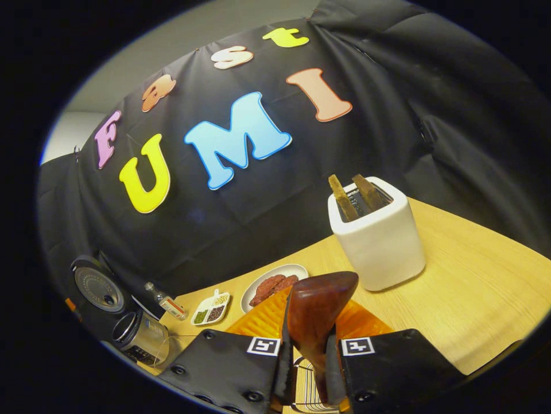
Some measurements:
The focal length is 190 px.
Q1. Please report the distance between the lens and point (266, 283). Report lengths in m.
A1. 0.457 m

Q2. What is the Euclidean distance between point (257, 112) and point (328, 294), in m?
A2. 0.674 m

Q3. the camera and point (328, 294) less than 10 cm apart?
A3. yep

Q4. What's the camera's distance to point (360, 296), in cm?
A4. 26.1 cm

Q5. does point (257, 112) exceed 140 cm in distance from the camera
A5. nope

